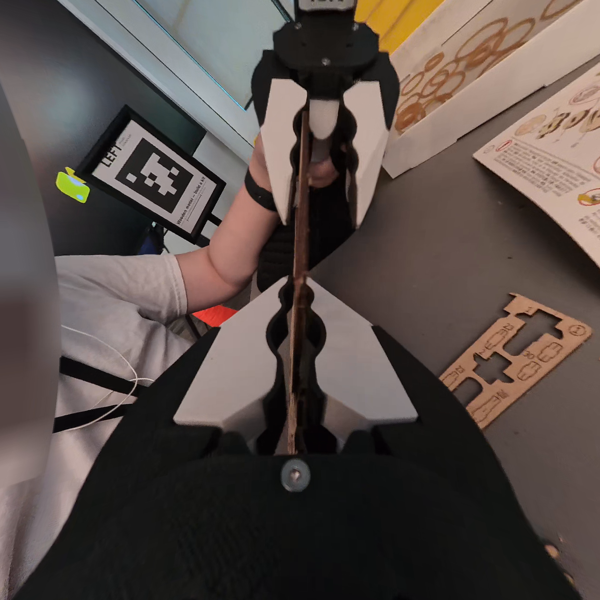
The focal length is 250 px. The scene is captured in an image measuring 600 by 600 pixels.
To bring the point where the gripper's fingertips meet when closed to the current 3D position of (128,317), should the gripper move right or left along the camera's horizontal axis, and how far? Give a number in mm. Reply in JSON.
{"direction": "left", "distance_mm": 225}

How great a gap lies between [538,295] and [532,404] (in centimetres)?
5.2

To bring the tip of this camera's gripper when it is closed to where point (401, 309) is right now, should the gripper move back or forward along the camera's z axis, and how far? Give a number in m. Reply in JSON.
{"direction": "forward", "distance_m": 0.024}

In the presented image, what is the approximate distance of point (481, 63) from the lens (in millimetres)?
225

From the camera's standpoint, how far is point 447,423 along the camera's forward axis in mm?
63

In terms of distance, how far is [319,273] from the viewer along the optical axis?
27.2 centimetres

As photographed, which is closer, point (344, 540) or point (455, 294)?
point (344, 540)

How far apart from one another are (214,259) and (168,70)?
8.806ft

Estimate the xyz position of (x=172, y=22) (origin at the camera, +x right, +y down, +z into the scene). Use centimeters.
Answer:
(-99.4, -215.9, 196.0)

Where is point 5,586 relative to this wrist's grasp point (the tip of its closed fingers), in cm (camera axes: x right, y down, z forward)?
(-20.5, 21.4, 2.3)

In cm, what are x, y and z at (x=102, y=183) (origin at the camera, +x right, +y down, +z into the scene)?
(-50.5, -29.8, 64.5)

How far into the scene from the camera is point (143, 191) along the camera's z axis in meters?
0.704

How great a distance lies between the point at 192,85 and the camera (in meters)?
2.181

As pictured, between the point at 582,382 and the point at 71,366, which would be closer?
the point at 582,382

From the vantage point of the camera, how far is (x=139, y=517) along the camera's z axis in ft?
0.146

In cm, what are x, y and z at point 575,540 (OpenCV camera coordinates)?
(9.4, 8.2, 8.6)

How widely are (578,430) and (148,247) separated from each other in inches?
71.68

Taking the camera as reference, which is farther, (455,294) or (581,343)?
(455,294)

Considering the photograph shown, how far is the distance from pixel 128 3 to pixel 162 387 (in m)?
3.070

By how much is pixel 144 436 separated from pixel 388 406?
0.062 meters

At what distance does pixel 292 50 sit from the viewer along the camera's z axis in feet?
0.561

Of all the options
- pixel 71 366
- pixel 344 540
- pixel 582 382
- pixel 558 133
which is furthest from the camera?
pixel 71 366

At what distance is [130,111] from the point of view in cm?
68.4

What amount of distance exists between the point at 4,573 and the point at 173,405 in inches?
10.49

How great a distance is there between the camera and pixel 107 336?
0.305 m

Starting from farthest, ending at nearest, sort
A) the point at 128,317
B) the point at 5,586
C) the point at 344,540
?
the point at 128,317 > the point at 5,586 > the point at 344,540

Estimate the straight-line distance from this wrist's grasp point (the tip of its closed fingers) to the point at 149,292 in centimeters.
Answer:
30.8
